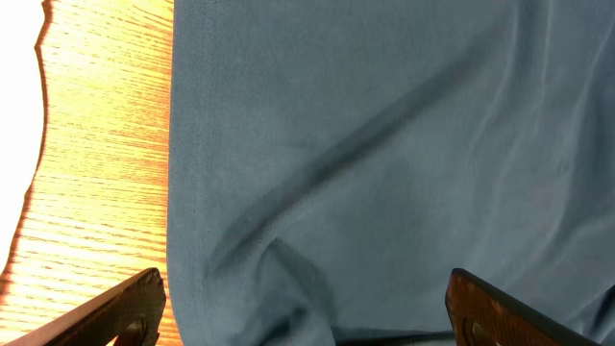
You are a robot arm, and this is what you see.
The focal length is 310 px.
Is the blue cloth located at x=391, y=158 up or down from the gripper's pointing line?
down
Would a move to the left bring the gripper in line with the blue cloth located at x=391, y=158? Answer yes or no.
no
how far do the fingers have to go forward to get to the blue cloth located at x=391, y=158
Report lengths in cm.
approx. 14.5 cm
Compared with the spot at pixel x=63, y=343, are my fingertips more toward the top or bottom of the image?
top
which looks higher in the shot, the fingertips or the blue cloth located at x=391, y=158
the blue cloth located at x=391, y=158
